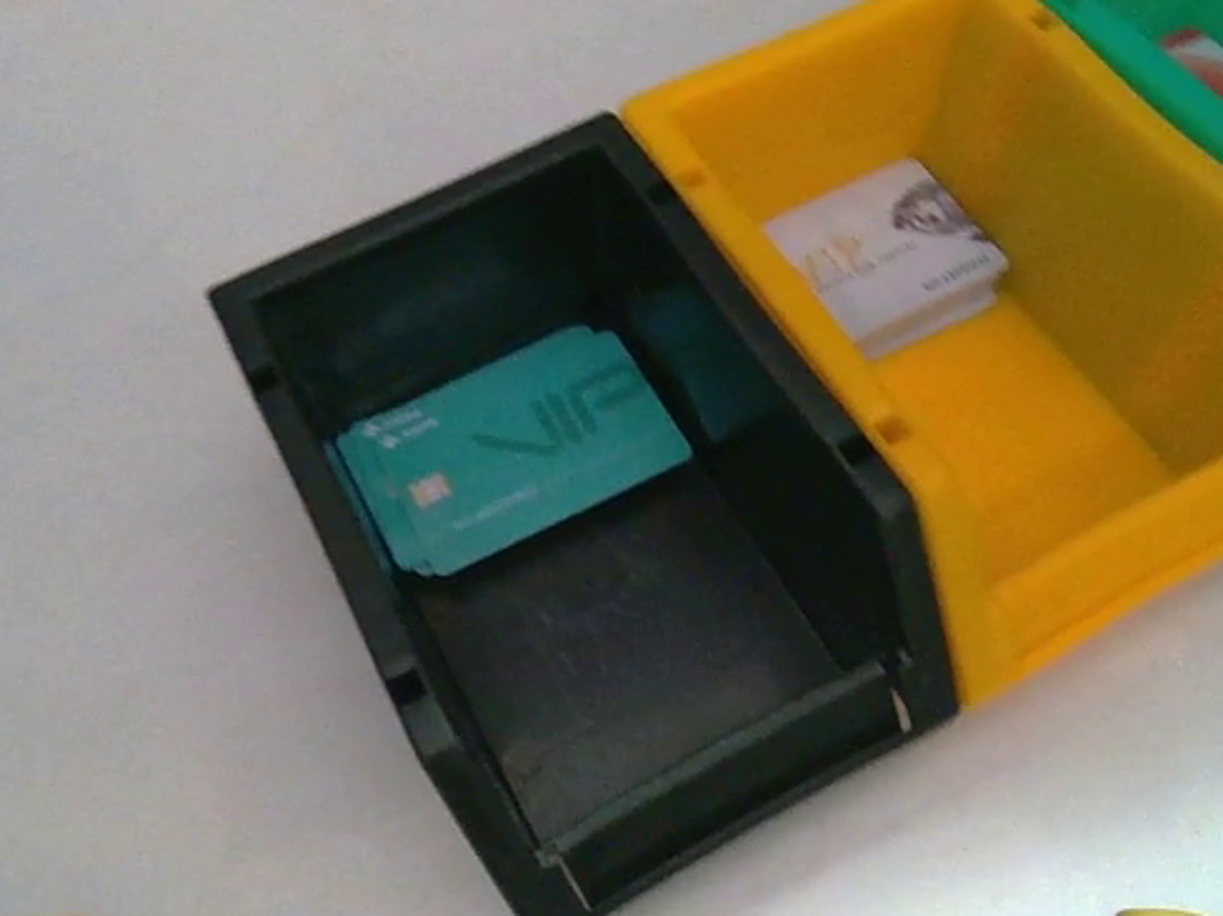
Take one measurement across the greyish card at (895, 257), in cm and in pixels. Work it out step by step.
Physical span ≈ 6.0 cm
Edge pixels: (840, 188), (949, 325)
Span in the image = √((949 − 840)² + (325 − 188)²) = 175 px
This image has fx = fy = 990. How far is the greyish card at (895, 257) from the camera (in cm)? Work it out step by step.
Distance from the camera = focal length × physical span / span in the image = 990 × 6.0 / 175 = 33.9 cm
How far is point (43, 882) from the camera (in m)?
0.273
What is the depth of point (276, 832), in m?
0.274
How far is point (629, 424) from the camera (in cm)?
30.1
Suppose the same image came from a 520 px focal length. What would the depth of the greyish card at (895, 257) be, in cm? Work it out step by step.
Distance from the camera = focal length × physical span / span in the image = 520 × 6.0 / 175 = 17.8 cm
